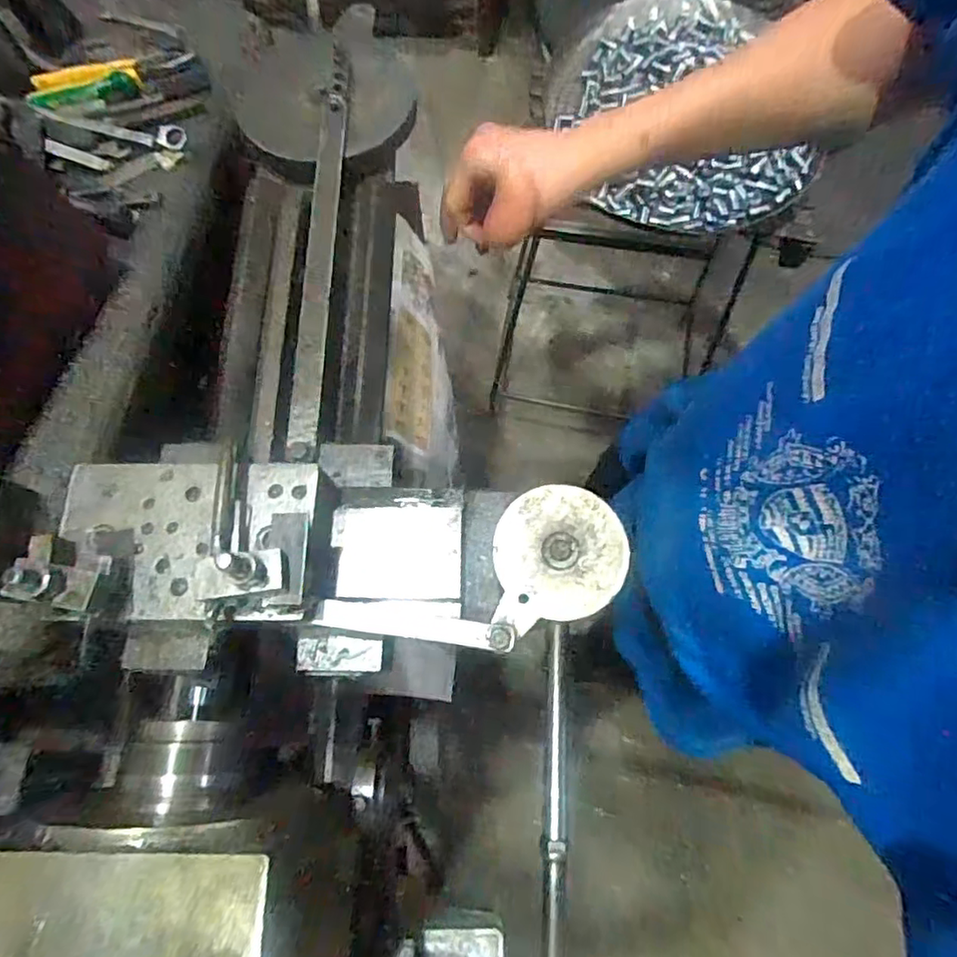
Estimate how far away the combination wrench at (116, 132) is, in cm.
66.0
